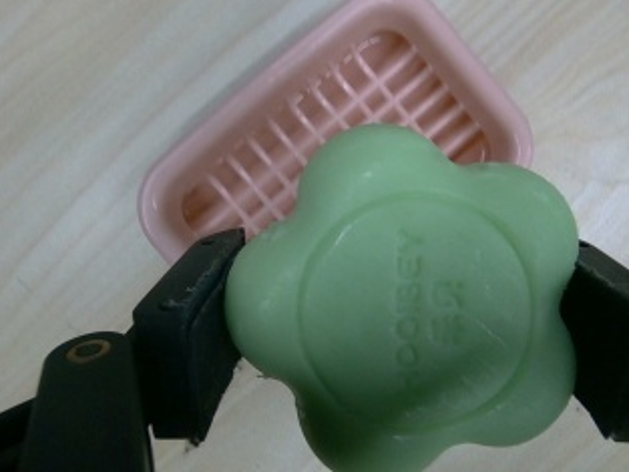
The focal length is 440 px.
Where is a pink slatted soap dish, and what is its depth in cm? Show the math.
Location: (226, 171)
Endpoints: (169, 153), (483, 68)
Size in pixels = √((483 - 169)² + (153 - 68)²) = 325 px
Actual size ≈ 10.8 cm
Distance = focal length · actual size / size in pixels = 440 · 10.8 / 325 = 14.6 cm
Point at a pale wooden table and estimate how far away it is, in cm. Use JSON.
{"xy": [45, 111], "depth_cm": 17.2}
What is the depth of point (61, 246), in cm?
17.4
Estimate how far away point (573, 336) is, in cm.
8.2
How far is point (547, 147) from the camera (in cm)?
17.8
